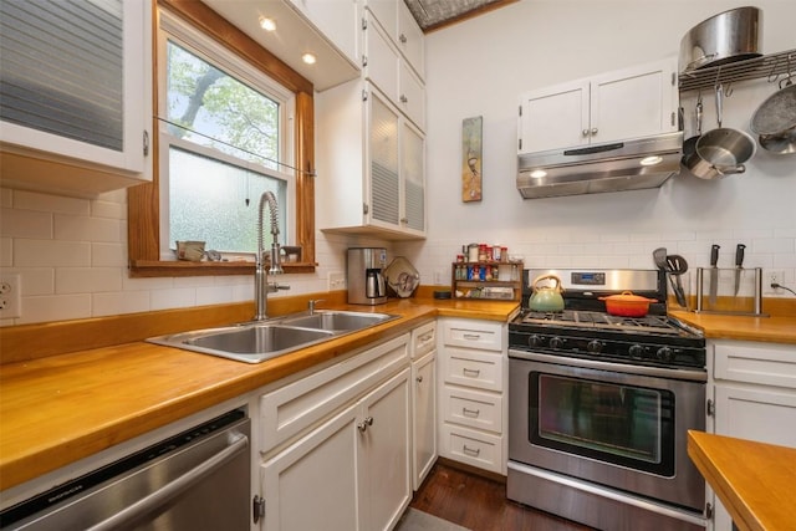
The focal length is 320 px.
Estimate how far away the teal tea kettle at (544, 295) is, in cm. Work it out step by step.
Edge pixels: (547, 273), (547, 312)
Actual span ≈ 23.3 cm
Span in the image = 312 - 273 = 39 px
Distance from the camera = focal length * actual span / span in the image = 320 * 23.3 / 39 = 191.2 cm
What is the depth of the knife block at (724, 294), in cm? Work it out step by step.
Edge pixels: (693, 295), (762, 294)
Actual span ≈ 38.4 cm
Span in the image = sqrt((762 - 693)^2 + (295 - 294)^2) = 69 px
Distance from the camera = focal length * actual span / span in the image = 320 * 38.4 / 69 = 178.1 cm
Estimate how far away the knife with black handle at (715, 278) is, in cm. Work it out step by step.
Edge pixels: (715, 244), (712, 305)
Actual span ≈ 34.2 cm
Span in the image = sqrt((715 - 712)^2 + (305 - 244)^2) = 61 px
Distance from the camera = focal length * actual span / span in the image = 320 * 34.2 / 61 = 179.4 cm
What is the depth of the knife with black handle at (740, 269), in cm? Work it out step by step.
Edge pixels: (741, 243), (736, 296)
Actual span ≈ 29.1 cm
Span in the image = sqrt((741 - 736)^2 + (296 - 243)^2) = 53 px
Distance from the camera = focal length * actual span / span in the image = 320 * 29.1 / 53 = 175.7 cm
